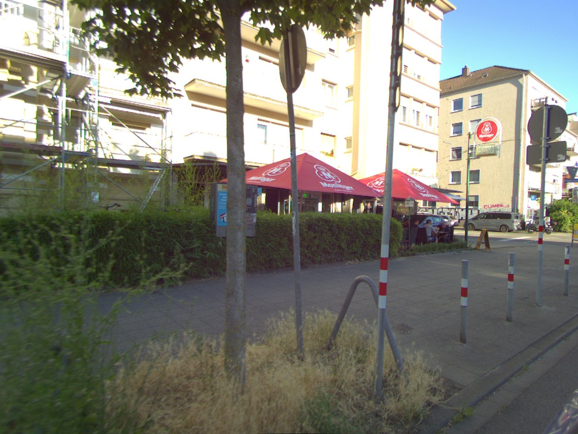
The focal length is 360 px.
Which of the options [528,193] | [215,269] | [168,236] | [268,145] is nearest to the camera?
[168,236]

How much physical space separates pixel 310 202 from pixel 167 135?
10.9m

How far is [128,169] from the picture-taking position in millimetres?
13331

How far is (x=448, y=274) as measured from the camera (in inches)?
321

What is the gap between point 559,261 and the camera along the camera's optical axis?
36.7ft

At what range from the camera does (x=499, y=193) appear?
3793cm

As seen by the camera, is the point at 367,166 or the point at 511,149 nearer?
the point at 367,166

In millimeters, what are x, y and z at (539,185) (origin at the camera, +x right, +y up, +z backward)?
(27215, 3312, -38223)

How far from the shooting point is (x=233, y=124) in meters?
2.58

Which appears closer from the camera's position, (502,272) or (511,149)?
(502,272)

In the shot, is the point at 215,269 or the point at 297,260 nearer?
the point at 215,269

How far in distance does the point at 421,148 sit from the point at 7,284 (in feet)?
70.9

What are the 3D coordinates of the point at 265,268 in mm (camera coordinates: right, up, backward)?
(-508, -1077, -7804)

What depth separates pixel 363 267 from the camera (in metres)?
8.85

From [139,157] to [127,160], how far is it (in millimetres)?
1844

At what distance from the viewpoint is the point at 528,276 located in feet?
27.3

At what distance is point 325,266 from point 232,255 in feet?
8.23

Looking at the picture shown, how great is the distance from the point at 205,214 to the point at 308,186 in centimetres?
316

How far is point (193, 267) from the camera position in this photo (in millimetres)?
6623

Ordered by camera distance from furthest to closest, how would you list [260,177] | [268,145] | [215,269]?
[268,145] → [260,177] → [215,269]

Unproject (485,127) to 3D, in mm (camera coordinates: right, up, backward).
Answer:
(7697, 3388, -13806)

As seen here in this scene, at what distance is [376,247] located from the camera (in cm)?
1015

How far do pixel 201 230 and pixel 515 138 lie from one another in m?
40.0
